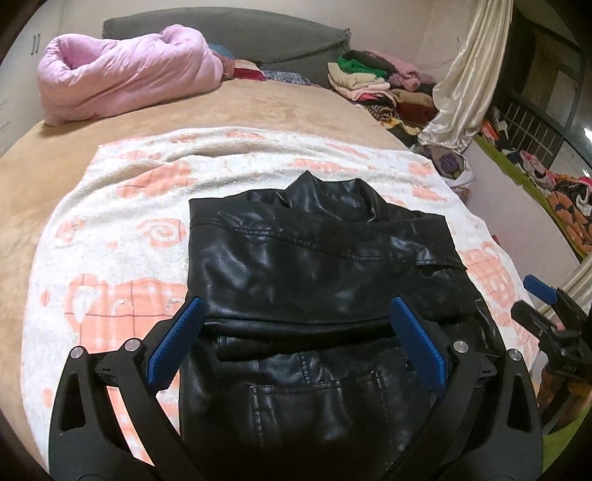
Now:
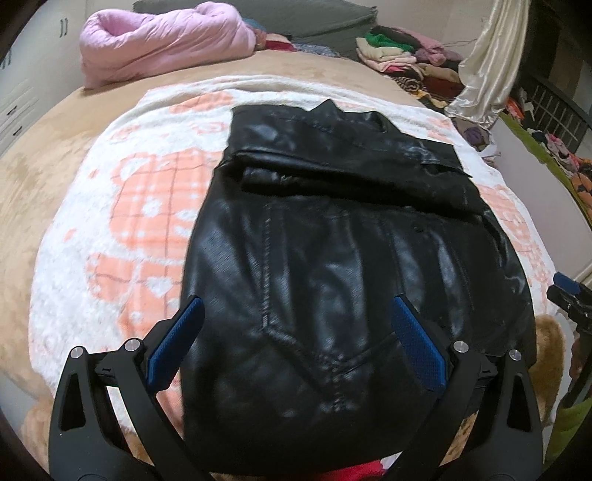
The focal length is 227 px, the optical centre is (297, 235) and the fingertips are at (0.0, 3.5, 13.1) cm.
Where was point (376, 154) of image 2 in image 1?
[367, 267]
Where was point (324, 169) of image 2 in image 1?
[313, 331]
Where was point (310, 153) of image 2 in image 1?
[293, 295]
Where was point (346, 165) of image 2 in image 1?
[336, 304]
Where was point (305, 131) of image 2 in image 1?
[284, 256]
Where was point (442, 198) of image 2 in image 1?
[438, 315]
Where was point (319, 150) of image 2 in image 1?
[302, 285]
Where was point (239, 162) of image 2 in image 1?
[209, 331]
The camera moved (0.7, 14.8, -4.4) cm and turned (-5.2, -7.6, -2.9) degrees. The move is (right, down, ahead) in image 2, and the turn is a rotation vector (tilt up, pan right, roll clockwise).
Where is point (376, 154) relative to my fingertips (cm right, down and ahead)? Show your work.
In image 1: (367, 267)
Lens distortion: too large to triangulate
Depth by eye ≈ 30.7 cm
Right of the camera ≈ 11.8 cm
Down from the camera ≈ -12.1 cm
Offset = (right, down, depth) - fingertips = (11.8, -12.1, 30.7) - (0.0, 3.5, 13.1) = (11.8, -15.6, 17.6) cm
Would the fingertips close on that exact spot? no
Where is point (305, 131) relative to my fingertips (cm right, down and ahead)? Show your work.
In image 1: (284, 256)
Lens distortion: too large to triangulate
Depth by eye ≈ 30.2 cm
Right of the camera ≈ 1.3 cm
Down from the camera ≈ -14.9 cm
Offset = (right, down, depth) - fingertips = (1.3, -14.9, 30.2) - (0.0, 3.5, 13.1) = (1.3, -18.4, 17.1) cm
Would the fingertips close on that exact spot? no
